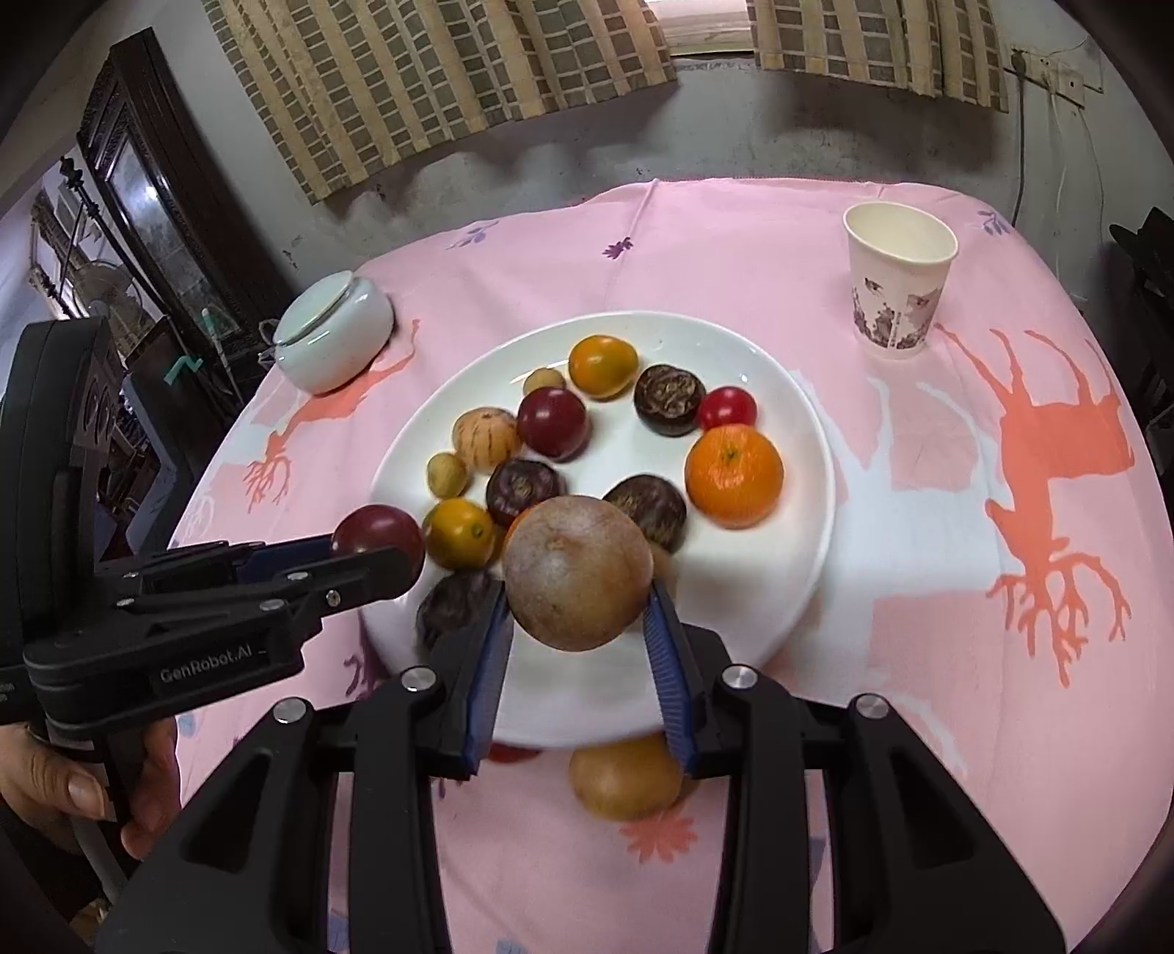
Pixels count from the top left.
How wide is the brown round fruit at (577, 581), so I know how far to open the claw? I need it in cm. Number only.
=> 3.8
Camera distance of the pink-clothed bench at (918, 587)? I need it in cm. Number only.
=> 16.2
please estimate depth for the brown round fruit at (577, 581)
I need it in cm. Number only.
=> 10.4
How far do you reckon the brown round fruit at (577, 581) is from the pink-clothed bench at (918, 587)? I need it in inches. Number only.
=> 6.7
